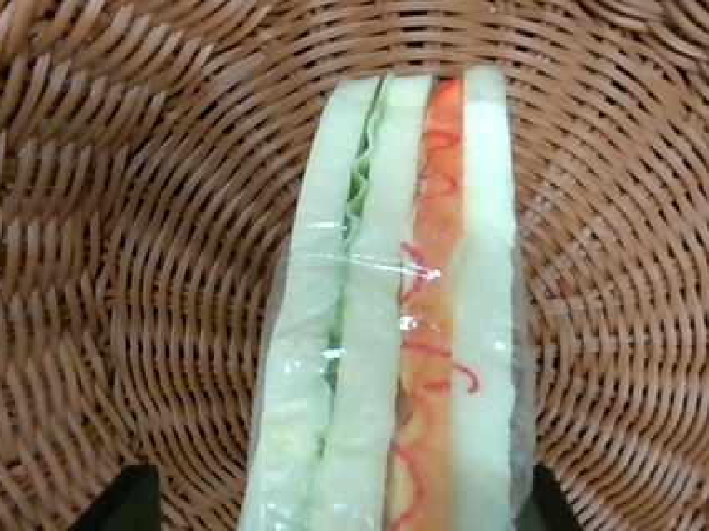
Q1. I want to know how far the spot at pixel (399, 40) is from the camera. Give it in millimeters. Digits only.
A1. 189

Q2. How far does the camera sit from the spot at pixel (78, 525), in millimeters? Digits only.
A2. 124

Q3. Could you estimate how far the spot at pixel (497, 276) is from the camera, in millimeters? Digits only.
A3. 137

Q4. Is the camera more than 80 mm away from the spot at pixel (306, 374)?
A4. Yes

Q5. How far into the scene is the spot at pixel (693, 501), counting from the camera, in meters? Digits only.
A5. 0.21

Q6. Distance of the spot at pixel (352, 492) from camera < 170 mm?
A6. Yes

